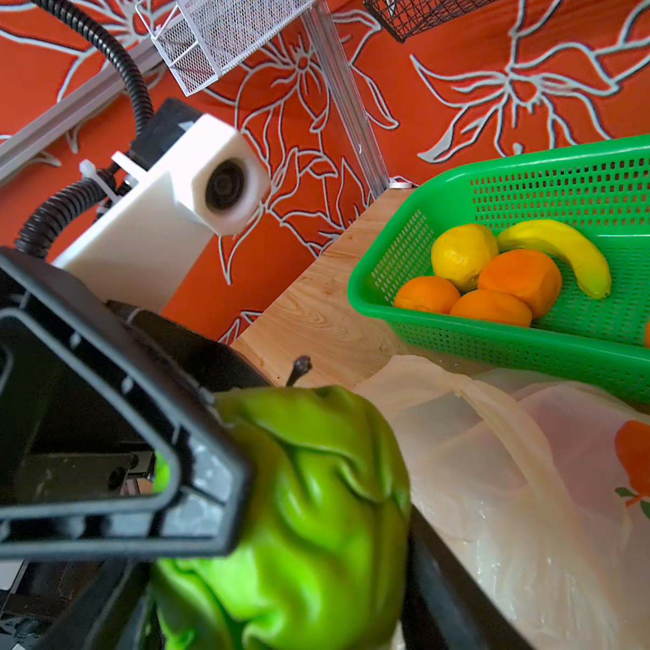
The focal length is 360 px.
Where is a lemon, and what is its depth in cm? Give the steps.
Pixel: (465, 249)
Endpoints: (438, 236), (484, 266)
Apparent size = √((484 − 438)² + (266 − 236)²) = 55 px
True size ≈ 6.2 cm
Depth = focal length × true size / apparent size = 360 × 6.2 / 55 = 40.6 cm
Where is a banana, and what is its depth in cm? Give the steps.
Pixel: (544, 235)
Endpoints: (511, 226), (610, 277)
Apparent size = √((610 − 511)² + (277 − 226)²) = 111 px
True size ≈ 12.4 cm
Depth = focal length × true size / apparent size = 360 × 12.4 / 111 = 40.2 cm
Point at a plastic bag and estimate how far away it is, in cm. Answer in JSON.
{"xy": [544, 472], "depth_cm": 18.8}
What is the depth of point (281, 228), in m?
0.744
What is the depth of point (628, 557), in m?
0.189
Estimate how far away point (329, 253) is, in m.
0.731
